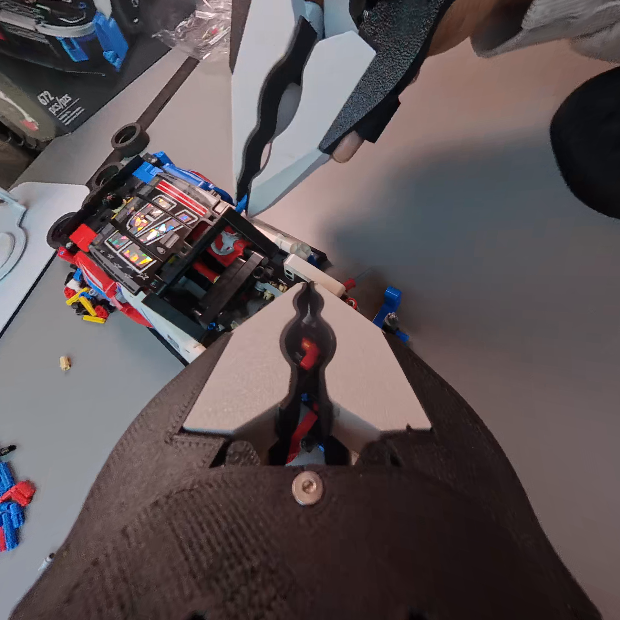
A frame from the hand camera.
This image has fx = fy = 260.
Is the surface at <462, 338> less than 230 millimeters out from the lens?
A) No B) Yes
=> B) Yes
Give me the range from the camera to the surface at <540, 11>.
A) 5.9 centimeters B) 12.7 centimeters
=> B) 12.7 centimeters
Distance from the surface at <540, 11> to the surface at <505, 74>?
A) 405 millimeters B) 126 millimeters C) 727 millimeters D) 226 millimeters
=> B) 126 millimeters
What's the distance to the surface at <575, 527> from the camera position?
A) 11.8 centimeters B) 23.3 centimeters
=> A) 11.8 centimeters
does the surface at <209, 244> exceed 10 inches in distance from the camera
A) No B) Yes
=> A) No
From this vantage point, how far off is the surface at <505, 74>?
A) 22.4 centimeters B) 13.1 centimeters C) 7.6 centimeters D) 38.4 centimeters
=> A) 22.4 centimeters
